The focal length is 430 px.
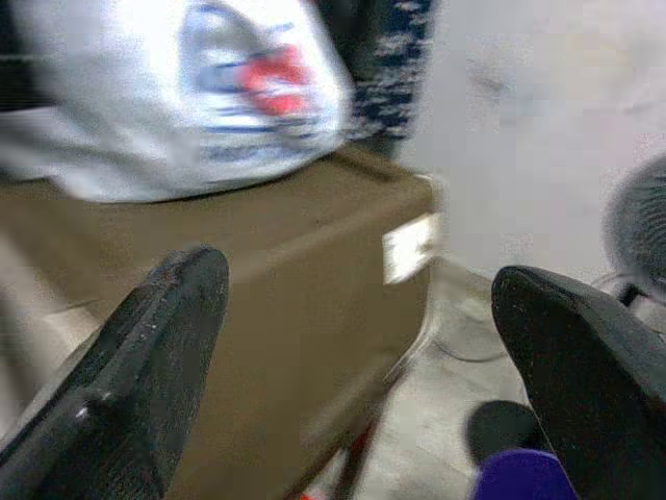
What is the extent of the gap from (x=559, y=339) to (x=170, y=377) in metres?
0.068

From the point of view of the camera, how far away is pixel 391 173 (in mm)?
484

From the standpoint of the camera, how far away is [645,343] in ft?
0.212

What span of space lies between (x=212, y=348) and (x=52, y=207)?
0.992 feet

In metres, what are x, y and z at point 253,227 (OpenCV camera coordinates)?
(-0.066, -0.015, 0.339)

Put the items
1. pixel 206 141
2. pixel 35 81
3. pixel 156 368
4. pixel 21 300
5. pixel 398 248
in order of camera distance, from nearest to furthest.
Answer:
pixel 156 368 < pixel 21 300 < pixel 35 81 < pixel 206 141 < pixel 398 248

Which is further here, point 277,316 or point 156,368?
point 277,316

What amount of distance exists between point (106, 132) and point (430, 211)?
32.4 cm

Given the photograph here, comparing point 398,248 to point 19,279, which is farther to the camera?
point 398,248

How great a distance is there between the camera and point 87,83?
0.304m

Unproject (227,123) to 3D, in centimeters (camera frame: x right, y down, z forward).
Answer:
(-9.3, -10.5, 36.3)

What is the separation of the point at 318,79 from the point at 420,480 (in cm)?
86.6

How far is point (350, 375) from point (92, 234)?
0.814 ft

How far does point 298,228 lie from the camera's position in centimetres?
34.0

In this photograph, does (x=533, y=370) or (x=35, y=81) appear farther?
(x=35, y=81)

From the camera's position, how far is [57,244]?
0.922 feet

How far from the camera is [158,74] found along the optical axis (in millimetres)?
318

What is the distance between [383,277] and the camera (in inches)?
16.28

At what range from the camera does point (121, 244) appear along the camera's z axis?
0.298 m

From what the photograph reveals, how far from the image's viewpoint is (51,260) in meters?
0.260

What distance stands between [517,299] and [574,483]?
35 millimetres

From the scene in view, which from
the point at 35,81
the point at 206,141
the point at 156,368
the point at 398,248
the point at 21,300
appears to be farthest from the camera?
the point at 398,248

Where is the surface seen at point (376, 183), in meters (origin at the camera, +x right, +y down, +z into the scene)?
(0.044, -0.069, 0.473)
